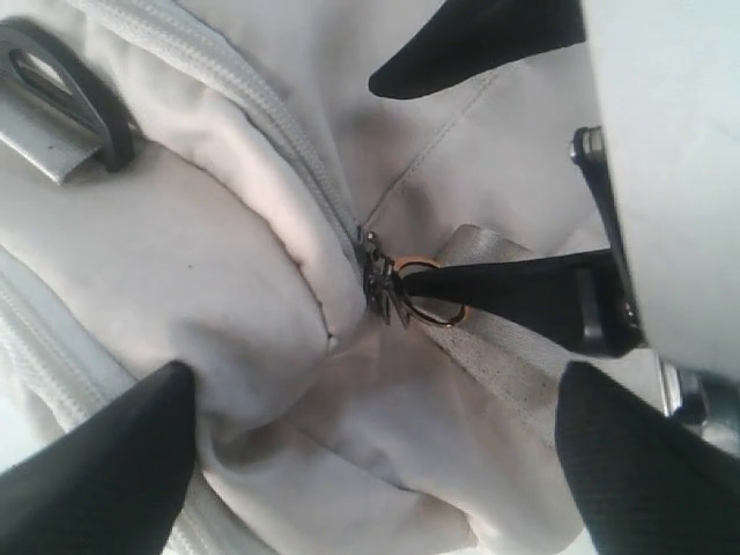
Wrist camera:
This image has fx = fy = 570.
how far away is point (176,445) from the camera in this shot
10.8 centimeters
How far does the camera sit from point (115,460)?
8.6 centimeters
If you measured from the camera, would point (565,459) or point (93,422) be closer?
point (93,422)
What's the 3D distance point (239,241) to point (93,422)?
5.1 centimeters
